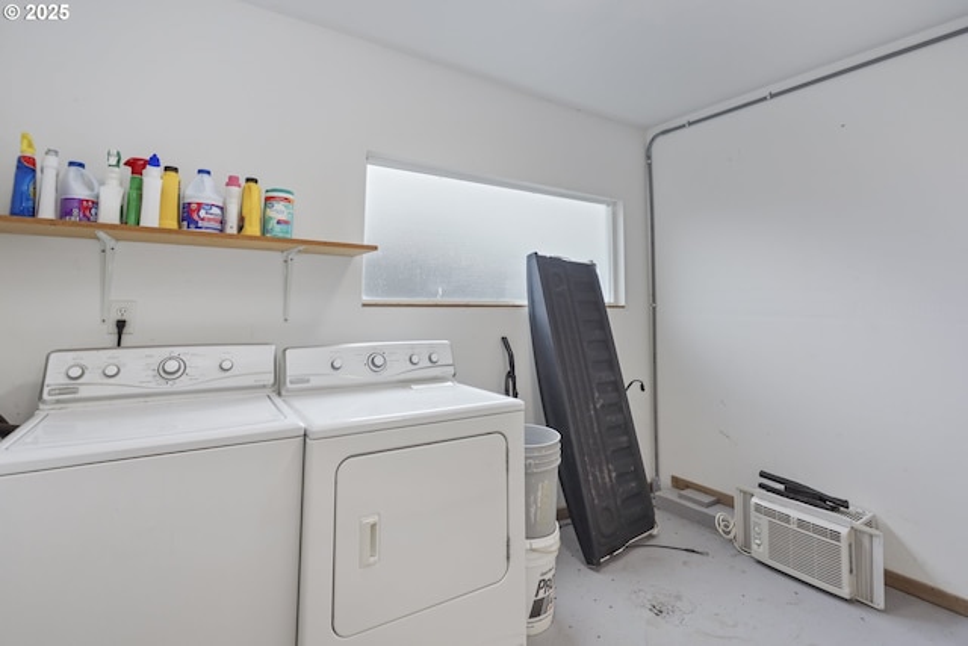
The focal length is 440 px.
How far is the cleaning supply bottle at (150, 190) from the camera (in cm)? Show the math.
Endpoints: (153, 153), (149, 227)
True span ≈ 25.6 cm
Span in the image = √((153 - 149)² + (227 - 153)²) = 74 px
Distance = focal length × true span / span in the image = 440 × 25.6 / 74 = 152.2 cm
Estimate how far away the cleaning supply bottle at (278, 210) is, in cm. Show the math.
Endpoints: (279, 188), (277, 238)
True span ≈ 19.5 cm
Span in the image = √((279 - 277)² + (238 - 188)²) = 50 px
Distance = focal length × true span / span in the image = 440 × 19.5 / 50 = 171.6 cm
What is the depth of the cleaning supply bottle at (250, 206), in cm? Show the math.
Endpoints: (252, 177), (250, 236)
True span ≈ 22.7 cm
Span in the image = √((252 - 250)² + (236 - 177)²) = 59 px
Distance = focal length × true span / span in the image = 440 × 22.7 / 59 = 169.3 cm
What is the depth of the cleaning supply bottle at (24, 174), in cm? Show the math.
Endpoints: (27, 132), (20, 216)
True span ≈ 26.8 cm
Span in the image = √((27 - 20)² + (216 - 132)²) = 84 px
Distance = focal length × true span / span in the image = 440 × 26.8 / 84 = 140.4 cm
